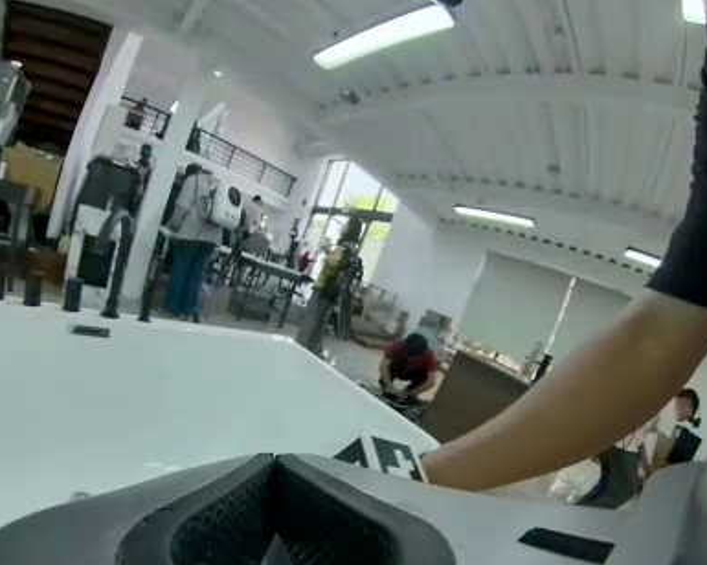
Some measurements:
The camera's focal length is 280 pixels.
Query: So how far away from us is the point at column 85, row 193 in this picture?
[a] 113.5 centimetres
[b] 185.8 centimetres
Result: b
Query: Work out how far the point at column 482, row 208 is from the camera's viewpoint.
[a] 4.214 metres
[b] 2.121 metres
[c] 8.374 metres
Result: a
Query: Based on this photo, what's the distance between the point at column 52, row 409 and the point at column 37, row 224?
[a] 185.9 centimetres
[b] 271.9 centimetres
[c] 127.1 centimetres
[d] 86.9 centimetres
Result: b
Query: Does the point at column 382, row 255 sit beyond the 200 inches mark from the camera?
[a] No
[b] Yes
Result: b
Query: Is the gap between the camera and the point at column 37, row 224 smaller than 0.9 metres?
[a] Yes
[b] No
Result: b
